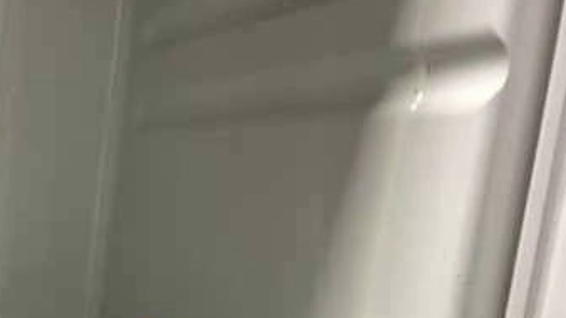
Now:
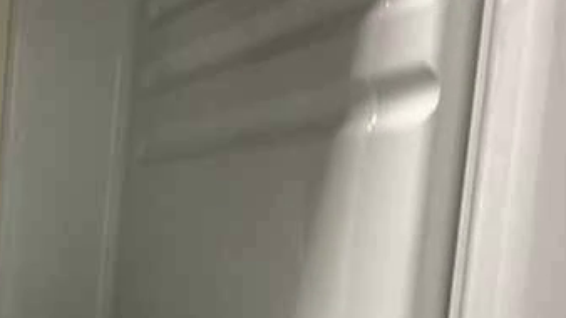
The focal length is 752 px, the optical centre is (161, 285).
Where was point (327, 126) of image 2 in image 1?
[359, 101]
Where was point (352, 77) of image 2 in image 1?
[395, 43]
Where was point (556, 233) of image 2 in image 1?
out of view
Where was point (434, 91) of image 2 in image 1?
[501, 65]
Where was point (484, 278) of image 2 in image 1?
out of view
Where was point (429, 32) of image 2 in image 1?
out of view
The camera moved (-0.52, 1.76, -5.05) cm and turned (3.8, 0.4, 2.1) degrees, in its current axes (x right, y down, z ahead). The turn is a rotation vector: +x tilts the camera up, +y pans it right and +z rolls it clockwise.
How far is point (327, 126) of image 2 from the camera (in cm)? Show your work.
In image 1: (359, 101)
Lens distortion: small
Without the rotation = (359, 101) rotated by (-3.8, -0.4, -2.1) degrees = (345, 146)
Shift in y = 146 - 126 = 20 px
Pixels from centre = 146 - 285 = -139 px
Depth = (focal length * move down - pixels from centre * move ahead) / shift = (752 * 1.76 - (-139) * (-5.05)) / 20 = (1323.52 - 701.95) / 20 = 621.57 / 20 = 31.1 cm
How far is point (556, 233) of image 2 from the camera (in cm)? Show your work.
In image 1: out of view, so can't triangulate
Estimated depth ~ 19.4 cm
